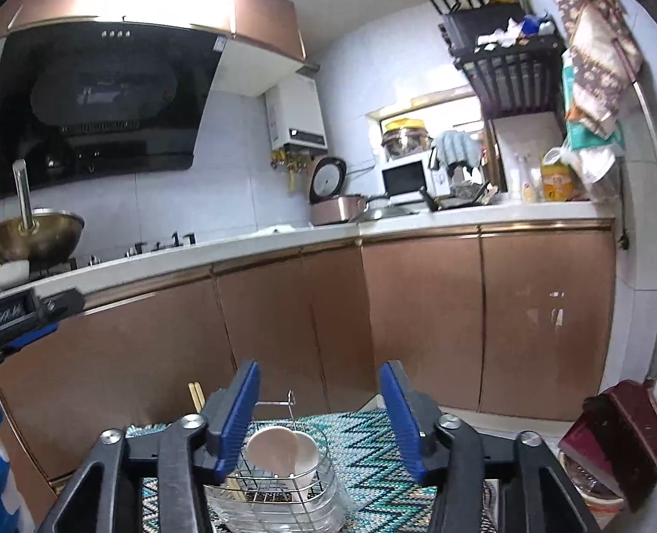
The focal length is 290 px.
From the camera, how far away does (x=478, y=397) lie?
853 millimetres

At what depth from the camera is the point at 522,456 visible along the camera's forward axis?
0.174 ft

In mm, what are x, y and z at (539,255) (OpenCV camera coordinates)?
(620, -47, 680)

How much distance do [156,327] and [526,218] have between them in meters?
0.989

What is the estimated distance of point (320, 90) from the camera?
1709 millimetres

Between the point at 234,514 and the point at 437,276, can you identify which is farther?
the point at 437,276

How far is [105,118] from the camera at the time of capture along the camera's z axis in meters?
0.660

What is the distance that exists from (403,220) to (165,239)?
929mm

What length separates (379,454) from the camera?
338mm

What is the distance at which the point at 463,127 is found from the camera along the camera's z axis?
4.234ft

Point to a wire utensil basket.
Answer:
(284, 483)

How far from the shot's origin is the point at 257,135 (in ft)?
4.709

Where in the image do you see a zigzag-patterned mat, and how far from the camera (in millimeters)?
[375, 502], 251 millimeters

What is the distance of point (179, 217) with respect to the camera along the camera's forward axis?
1.101 meters

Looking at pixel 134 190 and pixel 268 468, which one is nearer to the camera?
pixel 268 468

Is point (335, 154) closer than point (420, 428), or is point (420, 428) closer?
point (420, 428)

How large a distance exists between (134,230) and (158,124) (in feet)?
1.405

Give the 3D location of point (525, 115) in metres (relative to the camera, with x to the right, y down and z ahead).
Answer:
(0.943, -0.755, 1.002)

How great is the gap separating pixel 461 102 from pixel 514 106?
1.261 ft

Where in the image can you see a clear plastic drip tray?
(323, 511)

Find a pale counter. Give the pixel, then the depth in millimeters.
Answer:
(221,259), 640 millimeters
